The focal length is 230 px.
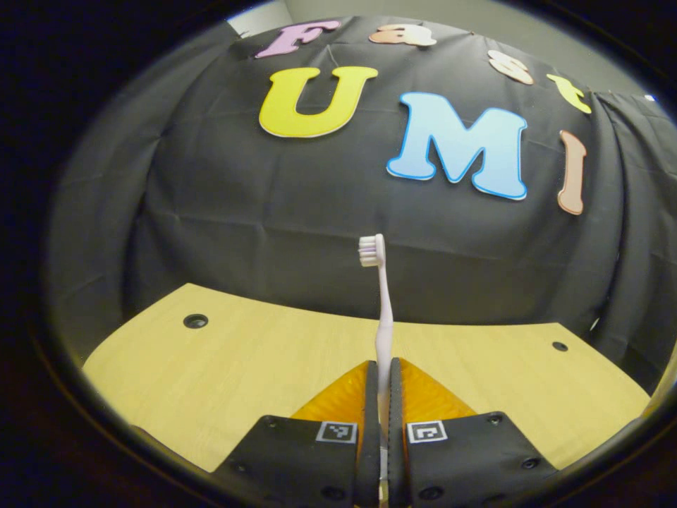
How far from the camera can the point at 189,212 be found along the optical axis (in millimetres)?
602

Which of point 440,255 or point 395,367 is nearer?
point 395,367

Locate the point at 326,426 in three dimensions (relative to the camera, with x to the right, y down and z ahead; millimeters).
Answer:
(-8, 66, 55)

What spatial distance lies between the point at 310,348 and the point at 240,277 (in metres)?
0.359

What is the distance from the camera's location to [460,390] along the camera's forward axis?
0.266 metres

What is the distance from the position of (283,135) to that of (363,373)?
2.164 feet

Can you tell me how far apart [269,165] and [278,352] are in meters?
0.518

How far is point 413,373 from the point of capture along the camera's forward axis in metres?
0.099

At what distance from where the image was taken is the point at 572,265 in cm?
45.1

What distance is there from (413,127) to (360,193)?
27.2 centimetres

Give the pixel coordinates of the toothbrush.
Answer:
[383,310]

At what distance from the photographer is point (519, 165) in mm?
489

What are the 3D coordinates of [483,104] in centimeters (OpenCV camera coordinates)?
(43.5, -57.0, 46.2)

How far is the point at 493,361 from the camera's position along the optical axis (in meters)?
0.329

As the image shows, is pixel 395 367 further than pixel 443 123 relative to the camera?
No

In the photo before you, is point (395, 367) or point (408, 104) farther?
point (408, 104)

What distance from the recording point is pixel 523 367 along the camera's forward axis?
0.288 metres

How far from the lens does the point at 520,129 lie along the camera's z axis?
45.6cm
